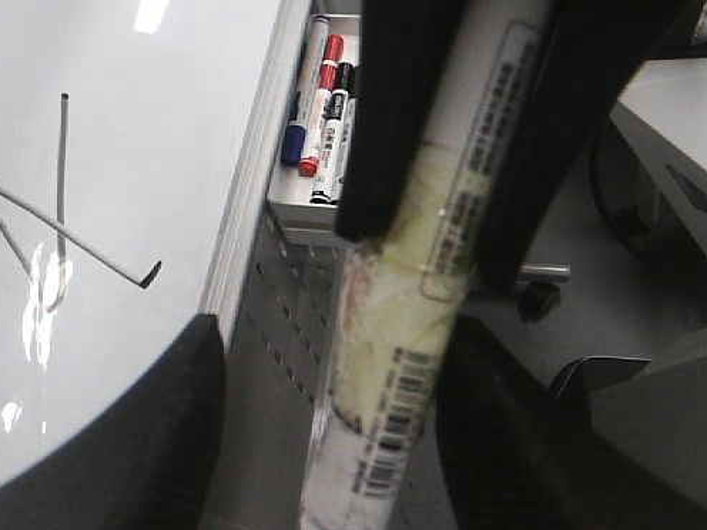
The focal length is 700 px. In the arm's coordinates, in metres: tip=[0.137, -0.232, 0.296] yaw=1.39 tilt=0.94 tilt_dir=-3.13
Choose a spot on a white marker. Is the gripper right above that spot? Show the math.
White marker: at (446, 265)
Spot straight below the gripper: (330, 365)
Error right in the image ≈ 0.021 m
Error up in the image ≈ 0.008 m
Image right, in the arm's axes = (cos(yaw), sin(yaw)) = (cos(1.39), sin(1.39)) = (0.180, 0.984)
Image up, in the arm's axes = (-sin(yaw), cos(yaw)) = (-0.984, 0.180)
Move = error right × image right + error up × image up = 0.021 × (0.180, 0.984) + 0.008 × (-0.984, 0.180) = (-0.004, 0.022) m
Target = tip + move = (0.137, -0.232) + (-0.004, 0.022) = (0.133, -0.210) m
Length of the move = √((-0.004)² + 0.022²) = 0.022 m
Lined up (within 0.02 m)? 0.022 ≥ 0.02, so no
